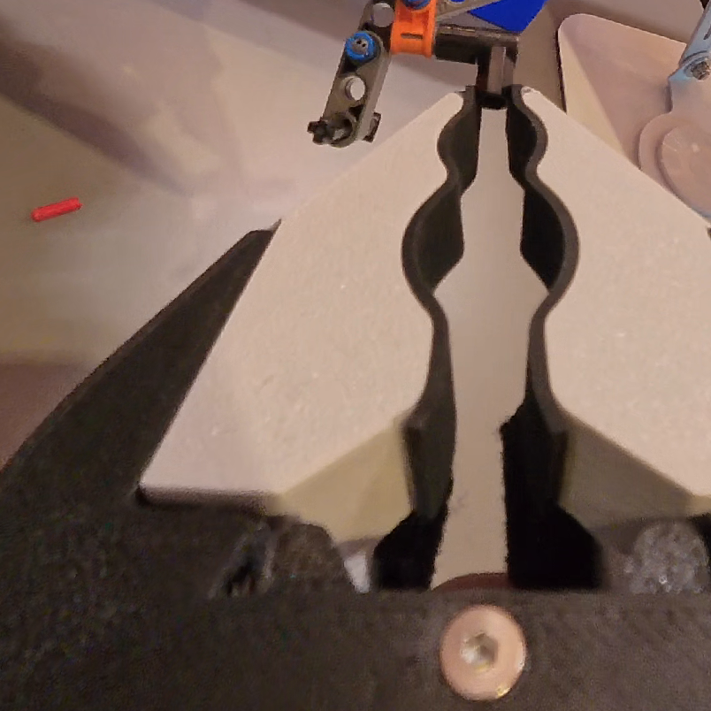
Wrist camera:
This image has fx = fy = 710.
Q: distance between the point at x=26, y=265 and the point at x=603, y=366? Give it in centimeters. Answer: 25.7 cm
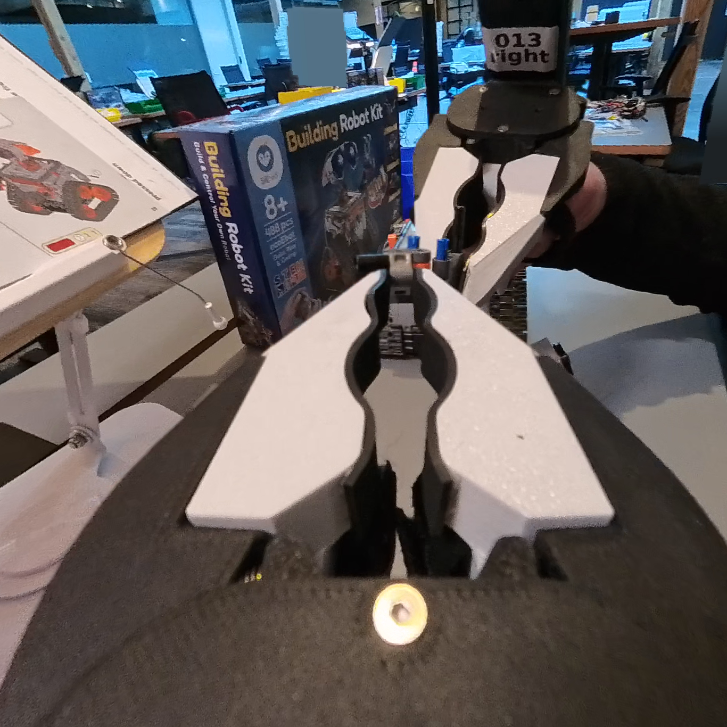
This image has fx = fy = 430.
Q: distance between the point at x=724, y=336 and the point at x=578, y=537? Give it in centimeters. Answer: 42.7 cm
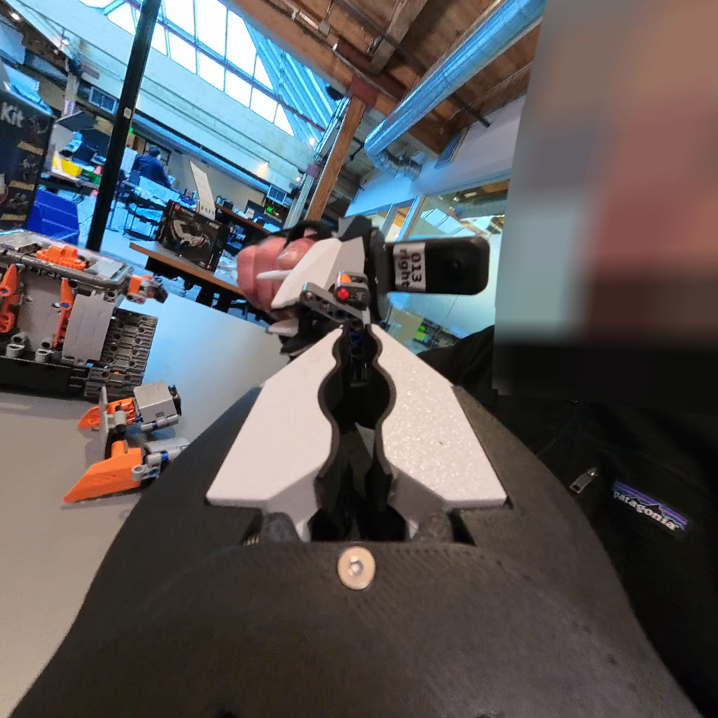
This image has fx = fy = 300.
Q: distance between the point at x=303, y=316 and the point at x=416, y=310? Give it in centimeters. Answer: 446.8 cm
